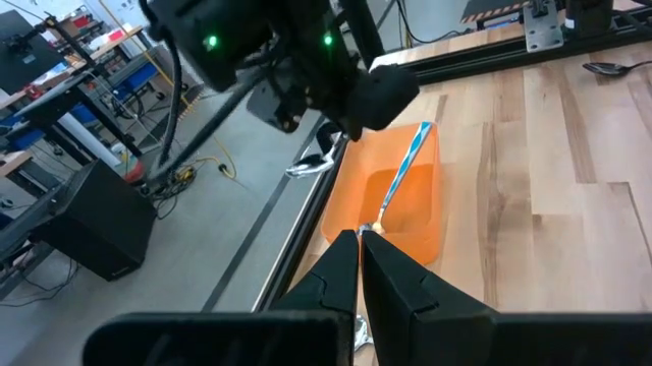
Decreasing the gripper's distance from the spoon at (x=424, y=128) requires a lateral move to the right.
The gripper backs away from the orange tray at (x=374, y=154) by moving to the left.
